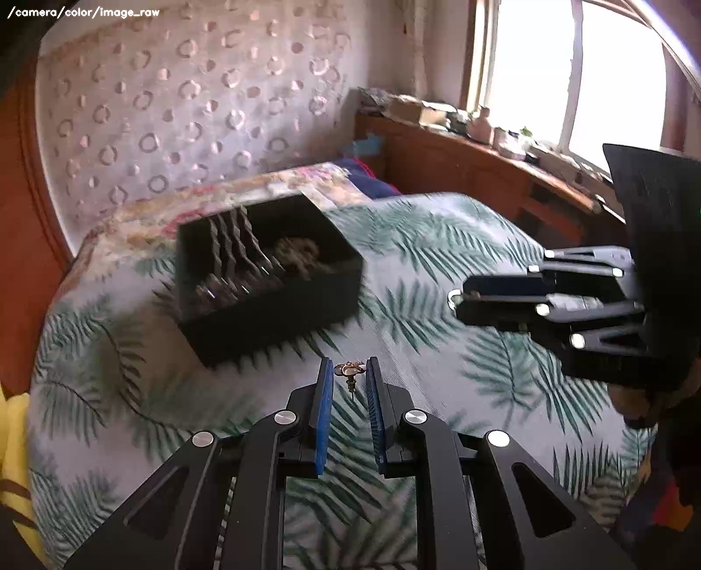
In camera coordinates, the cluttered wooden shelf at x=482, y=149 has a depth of 116 centimeters.
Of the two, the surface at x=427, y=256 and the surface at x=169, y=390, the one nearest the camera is the surface at x=169, y=390.
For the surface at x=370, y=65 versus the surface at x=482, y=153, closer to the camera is the surface at x=482, y=153.
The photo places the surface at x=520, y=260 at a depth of 30 centimeters.
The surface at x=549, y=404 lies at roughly 16 centimeters from the camera.
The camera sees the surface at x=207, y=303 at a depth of 19 centimeters.
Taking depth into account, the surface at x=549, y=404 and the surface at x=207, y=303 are 29 centimeters apart.
